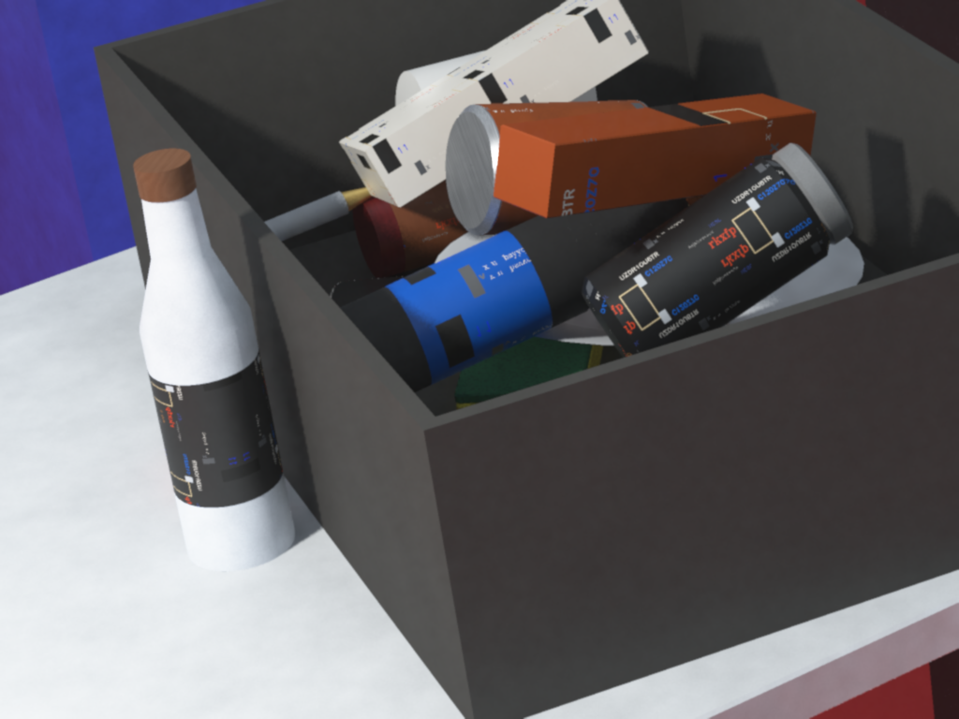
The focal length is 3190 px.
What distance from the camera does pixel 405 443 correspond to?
4.968 feet

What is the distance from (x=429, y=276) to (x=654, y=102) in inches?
16.94

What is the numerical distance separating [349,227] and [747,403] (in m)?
0.60

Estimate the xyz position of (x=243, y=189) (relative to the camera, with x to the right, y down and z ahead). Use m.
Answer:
(-0.152, -0.109, 2.049)

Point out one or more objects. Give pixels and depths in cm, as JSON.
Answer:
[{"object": "box", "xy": [493, 77], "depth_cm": 187.6}]

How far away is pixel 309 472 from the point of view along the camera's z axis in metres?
1.74

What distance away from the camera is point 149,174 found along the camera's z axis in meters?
1.64

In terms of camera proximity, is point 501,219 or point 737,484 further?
point 501,219

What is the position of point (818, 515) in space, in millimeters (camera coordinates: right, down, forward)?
(167, 77, 1574)

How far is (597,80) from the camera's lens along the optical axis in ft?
6.20

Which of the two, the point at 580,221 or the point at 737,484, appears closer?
the point at 737,484

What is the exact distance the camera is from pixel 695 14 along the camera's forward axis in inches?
82.46

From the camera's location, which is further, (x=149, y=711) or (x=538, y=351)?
(x=538, y=351)

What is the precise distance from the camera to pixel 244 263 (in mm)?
1742

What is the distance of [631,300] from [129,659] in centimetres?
32.7

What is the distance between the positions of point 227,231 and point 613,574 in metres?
0.35

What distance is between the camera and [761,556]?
5.153 feet

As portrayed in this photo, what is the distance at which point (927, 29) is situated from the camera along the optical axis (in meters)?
2.32
